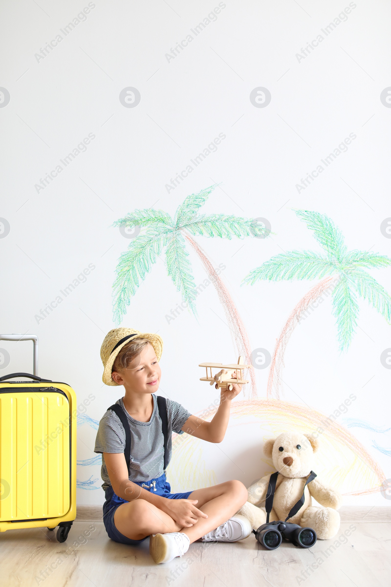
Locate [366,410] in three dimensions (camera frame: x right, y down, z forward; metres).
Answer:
(0.65, 0.44, 1.73)

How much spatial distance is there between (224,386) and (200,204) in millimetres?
744

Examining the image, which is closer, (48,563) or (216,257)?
(48,563)

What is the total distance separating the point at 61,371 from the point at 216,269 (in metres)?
0.71

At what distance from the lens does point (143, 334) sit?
4.93ft

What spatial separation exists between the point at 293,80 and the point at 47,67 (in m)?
0.98

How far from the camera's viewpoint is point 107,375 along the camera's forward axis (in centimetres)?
143

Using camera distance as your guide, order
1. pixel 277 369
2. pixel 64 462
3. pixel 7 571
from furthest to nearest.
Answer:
pixel 277 369 → pixel 64 462 → pixel 7 571

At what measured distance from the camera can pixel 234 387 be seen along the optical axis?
1392 mm

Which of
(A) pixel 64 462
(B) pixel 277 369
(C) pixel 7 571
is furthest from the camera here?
(B) pixel 277 369

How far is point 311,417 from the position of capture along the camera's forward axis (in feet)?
5.63

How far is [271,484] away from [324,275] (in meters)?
0.79

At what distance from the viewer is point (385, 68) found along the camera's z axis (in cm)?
180

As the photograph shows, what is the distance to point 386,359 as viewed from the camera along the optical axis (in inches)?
68.7

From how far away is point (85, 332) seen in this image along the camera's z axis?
174 cm

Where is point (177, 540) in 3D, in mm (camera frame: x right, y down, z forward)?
(-51, 684, 1260)

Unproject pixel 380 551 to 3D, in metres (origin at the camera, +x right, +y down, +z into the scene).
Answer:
(0.57, 0.79, 1.39)

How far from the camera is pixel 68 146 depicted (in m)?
1.79

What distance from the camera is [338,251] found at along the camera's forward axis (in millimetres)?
1772

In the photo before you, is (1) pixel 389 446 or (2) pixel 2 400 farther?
(1) pixel 389 446

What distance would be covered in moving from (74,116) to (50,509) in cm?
143

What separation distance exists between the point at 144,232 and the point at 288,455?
971mm

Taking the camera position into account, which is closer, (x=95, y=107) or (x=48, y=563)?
(x=48, y=563)
